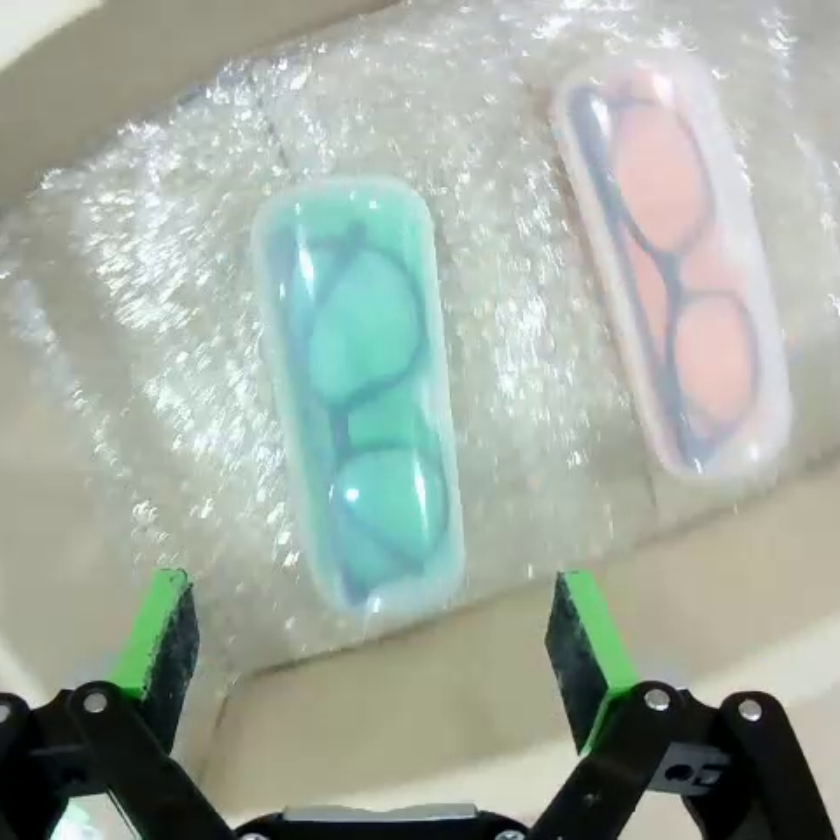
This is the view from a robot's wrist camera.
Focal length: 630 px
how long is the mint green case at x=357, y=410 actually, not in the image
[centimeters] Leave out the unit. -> 16.5
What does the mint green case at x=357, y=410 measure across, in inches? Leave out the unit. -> 2.4
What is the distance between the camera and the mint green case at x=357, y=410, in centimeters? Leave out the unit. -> 22.0
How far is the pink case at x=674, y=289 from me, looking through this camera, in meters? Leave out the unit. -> 0.204
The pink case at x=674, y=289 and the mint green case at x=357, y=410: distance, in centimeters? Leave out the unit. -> 12.0
